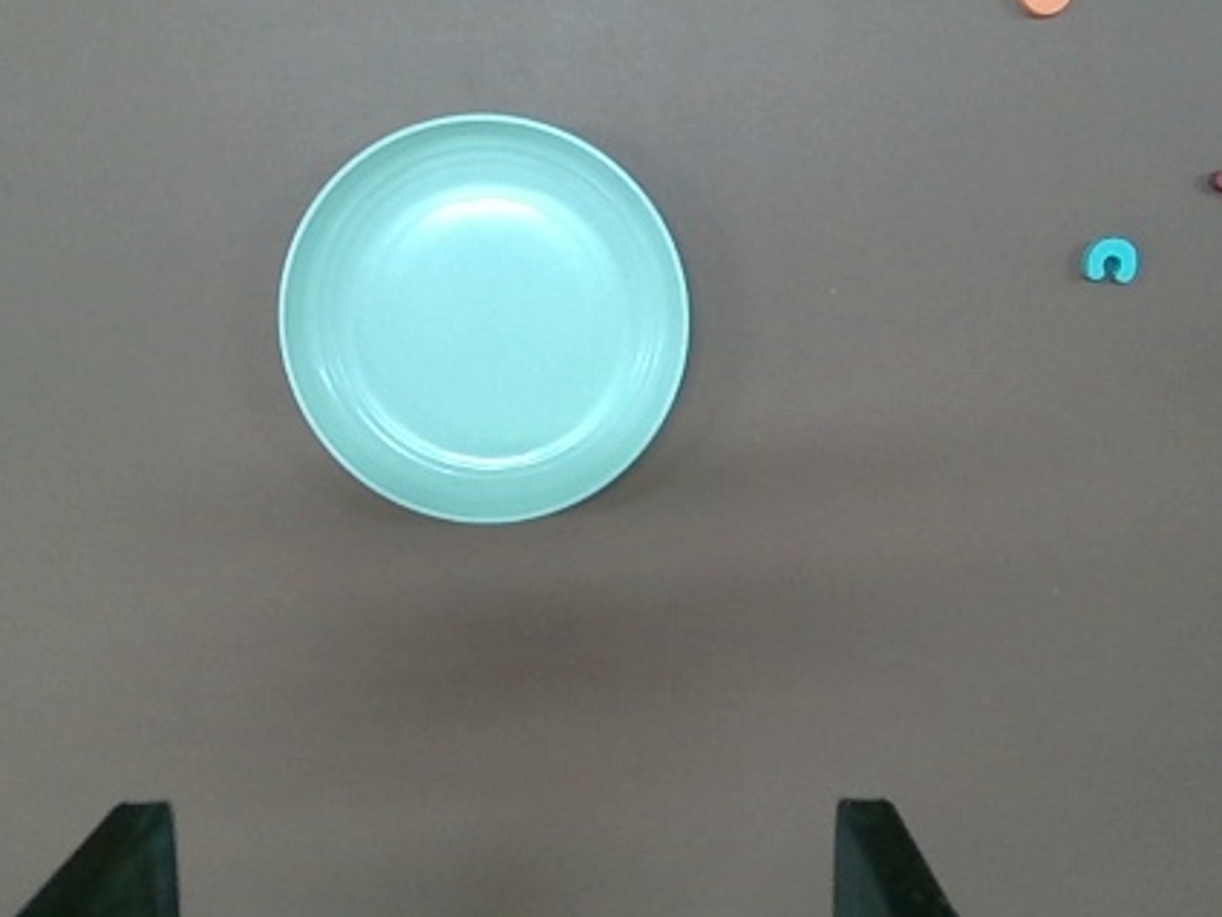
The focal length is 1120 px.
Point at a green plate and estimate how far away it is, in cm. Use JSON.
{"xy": [485, 286], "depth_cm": 55.2}
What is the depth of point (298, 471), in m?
0.574
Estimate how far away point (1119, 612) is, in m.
0.585
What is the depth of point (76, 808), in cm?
60.6
